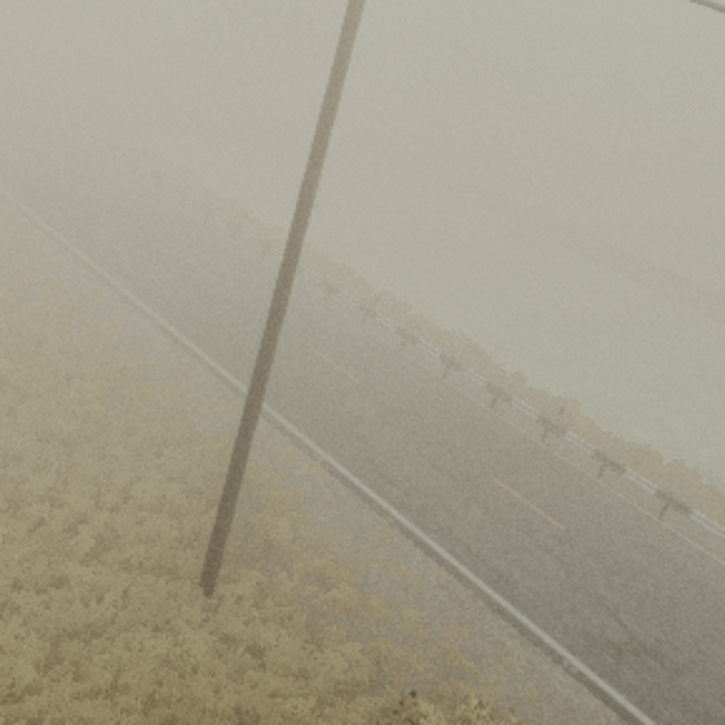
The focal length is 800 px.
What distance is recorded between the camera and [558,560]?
1856 cm

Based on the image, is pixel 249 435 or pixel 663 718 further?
pixel 663 718

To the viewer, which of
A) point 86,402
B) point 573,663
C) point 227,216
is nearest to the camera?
point 573,663

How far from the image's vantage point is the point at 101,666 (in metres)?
13.1

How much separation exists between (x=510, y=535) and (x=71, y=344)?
39.8 ft

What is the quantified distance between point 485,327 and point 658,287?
21878 millimetres

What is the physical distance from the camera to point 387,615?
621 inches

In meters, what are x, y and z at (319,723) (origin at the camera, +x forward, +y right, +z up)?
(13.02, -0.59, -5.38)

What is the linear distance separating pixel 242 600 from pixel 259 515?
177cm

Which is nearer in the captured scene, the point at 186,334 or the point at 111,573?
the point at 111,573

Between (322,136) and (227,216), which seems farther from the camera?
(227,216)

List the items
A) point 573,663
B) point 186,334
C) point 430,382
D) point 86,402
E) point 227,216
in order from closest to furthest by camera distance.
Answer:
point 573,663 < point 86,402 < point 186,334 < point 430,382 < point 227,216

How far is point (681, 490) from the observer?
80.3 feet

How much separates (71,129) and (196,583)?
35.0 m

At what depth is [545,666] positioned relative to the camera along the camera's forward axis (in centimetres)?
1571

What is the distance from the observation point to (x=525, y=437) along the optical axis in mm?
24166

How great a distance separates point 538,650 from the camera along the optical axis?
52.5 ft
